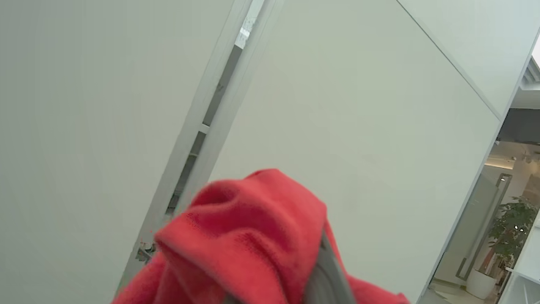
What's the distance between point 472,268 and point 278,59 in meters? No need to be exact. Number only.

4.65

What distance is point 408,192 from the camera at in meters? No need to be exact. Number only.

0.92

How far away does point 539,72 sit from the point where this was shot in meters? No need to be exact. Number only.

2.63

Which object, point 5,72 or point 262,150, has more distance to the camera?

point 262,150

